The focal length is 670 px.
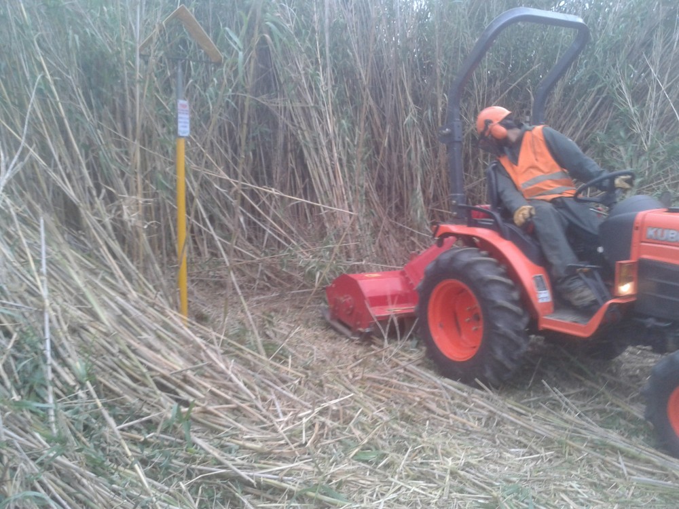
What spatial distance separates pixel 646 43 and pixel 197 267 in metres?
4.19

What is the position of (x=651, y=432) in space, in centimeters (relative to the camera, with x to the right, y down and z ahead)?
(148, 85, 320)

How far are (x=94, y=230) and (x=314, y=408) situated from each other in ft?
5.12

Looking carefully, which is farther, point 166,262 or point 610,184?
point 166,262

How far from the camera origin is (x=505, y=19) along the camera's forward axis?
3590mm

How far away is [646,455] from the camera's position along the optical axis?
9.71 feet

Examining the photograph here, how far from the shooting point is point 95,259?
3648 millimetres

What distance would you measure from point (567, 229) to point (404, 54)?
279 cm

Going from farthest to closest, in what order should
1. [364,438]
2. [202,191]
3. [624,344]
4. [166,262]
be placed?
[202,191], [166,262], [624,344], [364,438]

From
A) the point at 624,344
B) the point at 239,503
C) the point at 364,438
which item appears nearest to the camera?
the point at 239,503

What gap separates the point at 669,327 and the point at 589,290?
40 cm

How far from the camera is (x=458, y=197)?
3914 millimetres

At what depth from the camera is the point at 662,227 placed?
3059 millimetres

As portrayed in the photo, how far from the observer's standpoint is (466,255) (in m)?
3.72

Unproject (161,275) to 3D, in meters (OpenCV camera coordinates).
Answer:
(-1.04, 0.12, 3.93)

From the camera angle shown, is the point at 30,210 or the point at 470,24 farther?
the point at 470,24

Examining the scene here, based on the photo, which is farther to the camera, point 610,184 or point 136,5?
point 136,5

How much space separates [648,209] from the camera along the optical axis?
324 cm

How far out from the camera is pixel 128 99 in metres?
3.99

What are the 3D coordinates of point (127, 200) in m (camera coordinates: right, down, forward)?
(-1.20, -0.31, 3.83)

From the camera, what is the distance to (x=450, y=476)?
109 inches

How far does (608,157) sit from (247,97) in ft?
10.8

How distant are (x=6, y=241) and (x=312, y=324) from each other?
6.88 feet
